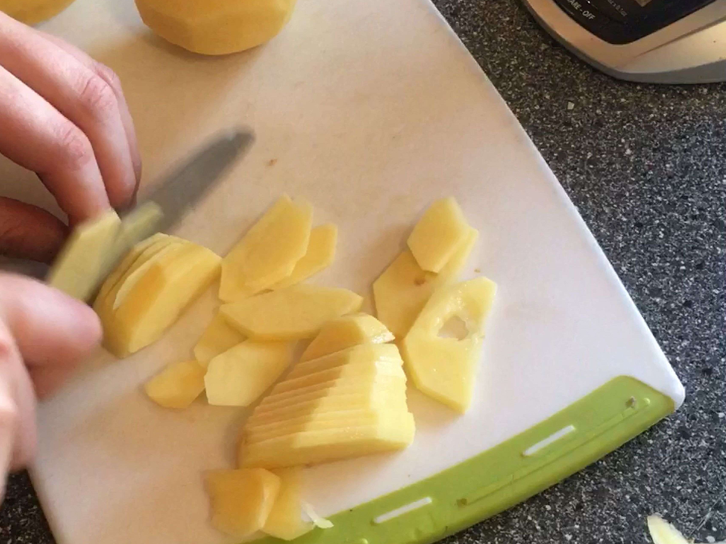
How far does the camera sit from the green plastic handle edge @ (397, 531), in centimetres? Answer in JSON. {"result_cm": 44}
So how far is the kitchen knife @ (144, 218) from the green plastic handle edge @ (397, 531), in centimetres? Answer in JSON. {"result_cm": 16}
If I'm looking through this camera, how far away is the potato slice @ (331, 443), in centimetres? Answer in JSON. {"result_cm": 44}
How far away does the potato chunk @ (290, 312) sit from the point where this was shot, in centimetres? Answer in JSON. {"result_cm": 47}
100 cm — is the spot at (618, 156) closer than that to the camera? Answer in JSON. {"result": true}
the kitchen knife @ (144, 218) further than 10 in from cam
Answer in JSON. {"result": true}
